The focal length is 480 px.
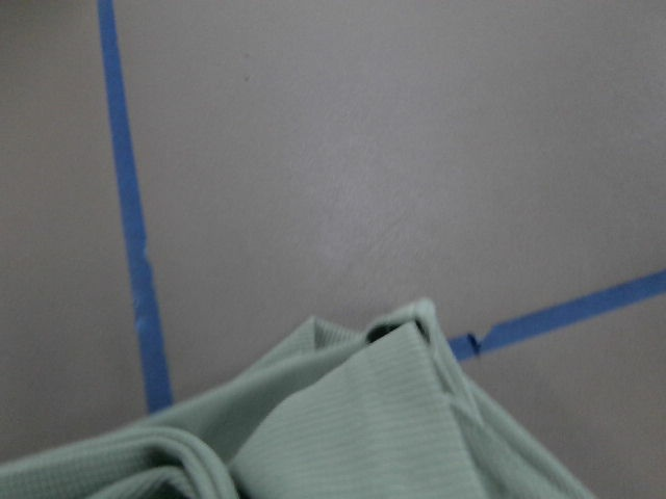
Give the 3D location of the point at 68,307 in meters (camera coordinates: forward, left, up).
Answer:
(0.207, 0.115, -0.026)

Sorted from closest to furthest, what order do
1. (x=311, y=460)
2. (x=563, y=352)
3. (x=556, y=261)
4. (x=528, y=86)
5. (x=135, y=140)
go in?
(x=311, y=460)
(x=563, y=352)
(x=556, y=261)
(x=135, y=140)
(x=528, y=86)

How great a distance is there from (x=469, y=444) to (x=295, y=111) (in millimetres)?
192

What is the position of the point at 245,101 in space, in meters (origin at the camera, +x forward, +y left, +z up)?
(0.276, 0.051, 0.084)

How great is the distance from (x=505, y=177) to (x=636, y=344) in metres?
0.10

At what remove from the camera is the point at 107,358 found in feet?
0.64

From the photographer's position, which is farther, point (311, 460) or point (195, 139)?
point (195, 139)

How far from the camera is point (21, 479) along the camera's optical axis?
168 millimetres

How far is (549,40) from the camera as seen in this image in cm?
31.2

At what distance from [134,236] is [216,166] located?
0.180 feet

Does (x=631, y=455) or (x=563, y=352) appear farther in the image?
(x=563, y=352)

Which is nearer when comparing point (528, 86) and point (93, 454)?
point (93, 454)

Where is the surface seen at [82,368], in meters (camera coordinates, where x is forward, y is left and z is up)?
(0.194, 0.101, -0.049)

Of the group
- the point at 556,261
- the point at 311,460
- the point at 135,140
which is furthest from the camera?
the point at 135,140

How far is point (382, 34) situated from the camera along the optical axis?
1.017ft

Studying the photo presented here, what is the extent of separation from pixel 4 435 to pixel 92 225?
96mm

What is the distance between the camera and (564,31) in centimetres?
31.7

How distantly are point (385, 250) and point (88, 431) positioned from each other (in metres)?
0.14

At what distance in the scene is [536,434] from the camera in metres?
0.19

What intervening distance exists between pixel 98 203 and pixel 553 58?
0.28 metres

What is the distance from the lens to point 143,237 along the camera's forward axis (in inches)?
8.94

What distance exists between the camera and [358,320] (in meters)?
0.21

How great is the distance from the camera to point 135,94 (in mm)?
277
